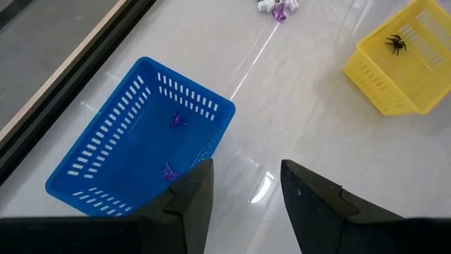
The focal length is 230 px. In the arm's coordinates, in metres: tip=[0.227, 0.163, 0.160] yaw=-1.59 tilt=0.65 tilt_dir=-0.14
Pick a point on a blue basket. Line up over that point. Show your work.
Blue basket: pixel (134, 144)
Spot straight below the gripper: (223, 187)
Gap right in the image ≈ -0.105 m
Gap up in the image ≈ 0.047 m
Image right, in the arm's axes = (cos(yaw), sin(yaw)) = (cos(-1.59), sin(-1.59)) = (-0.019, -1.000)
Image up, in the arm's axes = (-sin(yaw), cos(yaw)) = (1.000, -0.019)
Move = gap right × image right + gap up × image up = -0.105 × (-0.019, -1.000) + 0.047 × (1.000, -0.019) = (0.049, 0.104) m
Goal = tip + move = (0.227, 0.163) + (0.049, 0.104) = (0.276, 0.267) m
Length of the move = √(0.049² + 0.104²) = 0.115 m
Already lined up (within 0.02 m)? 0.115 ≥ 0.02, so no
